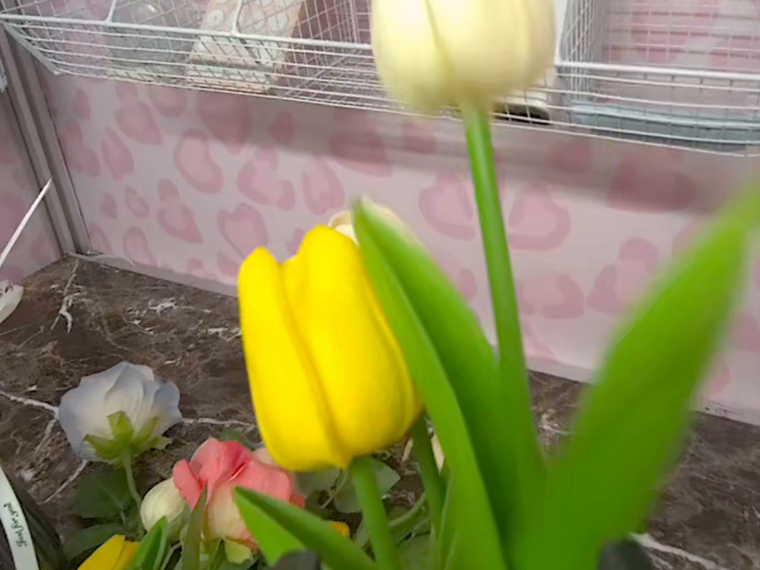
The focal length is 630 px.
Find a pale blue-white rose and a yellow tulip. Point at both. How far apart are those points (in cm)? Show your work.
Pale blue-white rose: at (119, 408), depth ≈ 48.8 cm
Yellow tulip: at (119, 545), depth ≈ 41.2 cm
Difference across the image ≈ 7.4 cm
Depth difference = 48.8 − 41.2 = 7.6 cm
Distance = √(difference across the image² + depth difference²) = √(7.4² + 7.6²) = 10.6 cm
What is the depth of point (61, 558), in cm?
42.4
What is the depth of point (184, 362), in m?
0.63
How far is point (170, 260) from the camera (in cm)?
80.1
